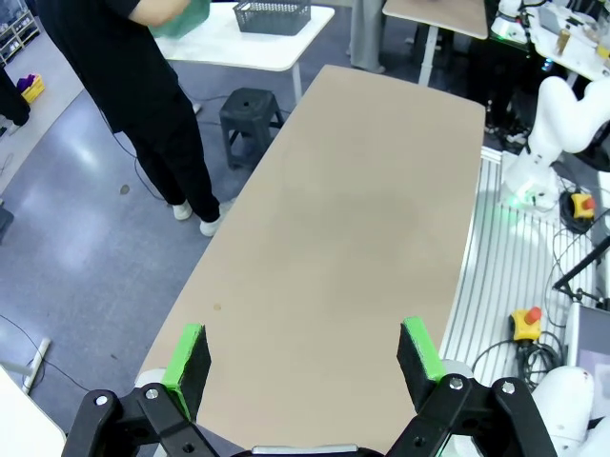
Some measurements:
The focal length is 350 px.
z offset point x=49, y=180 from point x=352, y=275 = 153.6 centimetres
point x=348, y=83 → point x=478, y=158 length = 51.3 centimetres
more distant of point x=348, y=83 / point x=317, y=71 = Point x=317, y=71
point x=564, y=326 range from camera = 79.1 centimetres
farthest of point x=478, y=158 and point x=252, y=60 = Point x=252, y=60
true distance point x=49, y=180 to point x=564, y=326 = 335.0 centimetres
